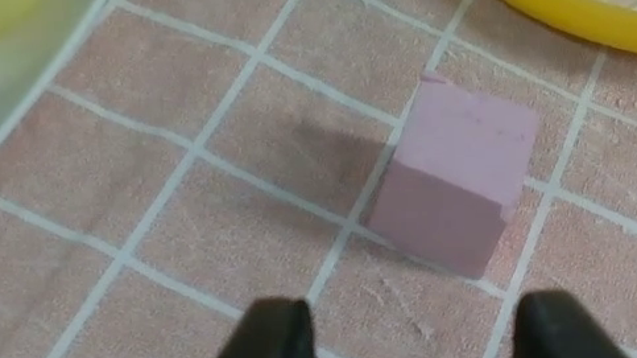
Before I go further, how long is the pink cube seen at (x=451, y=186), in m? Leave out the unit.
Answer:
0.047
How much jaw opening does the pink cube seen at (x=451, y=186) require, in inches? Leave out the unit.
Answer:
1.3
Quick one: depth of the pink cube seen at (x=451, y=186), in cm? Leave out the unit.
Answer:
30.5
